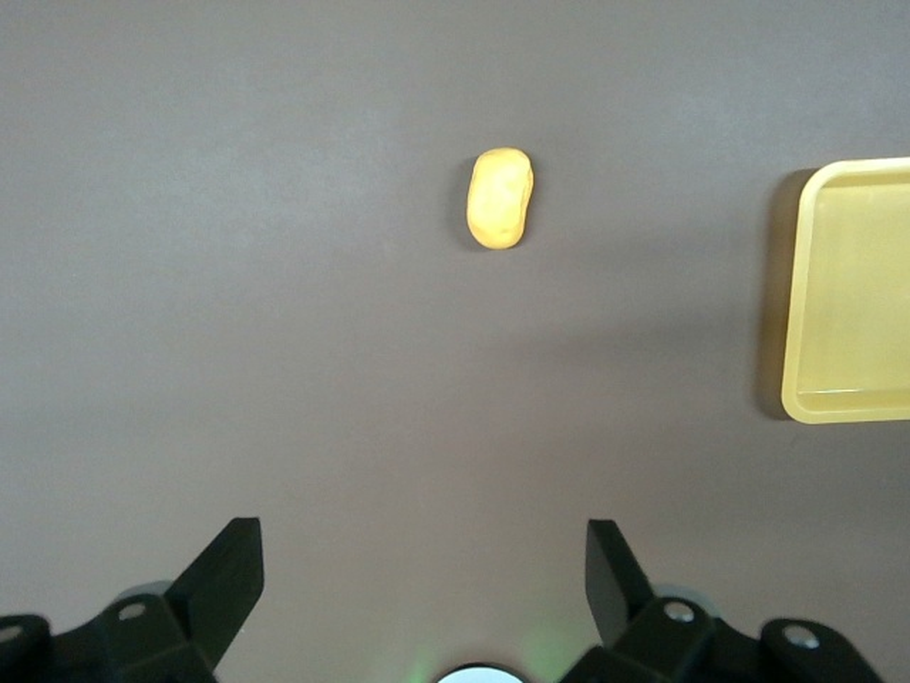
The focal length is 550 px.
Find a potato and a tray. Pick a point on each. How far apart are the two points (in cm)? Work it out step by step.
Potato: at (498, 197), depth ≈ 50.2 cm
Tray: at (796, 285), depth ≈ 53.8 cm
Difference across the image ≈ 30.6 cm
Depth difference = 53.8 − 50.2 = 3.6 cm
Straight-line distance = √(difference across the image² + depth difference²) = √(30.6² + 3.6²) = 30.8 cm
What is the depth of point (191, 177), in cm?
54.7
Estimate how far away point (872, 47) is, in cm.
50.5
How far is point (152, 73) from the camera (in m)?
0.53
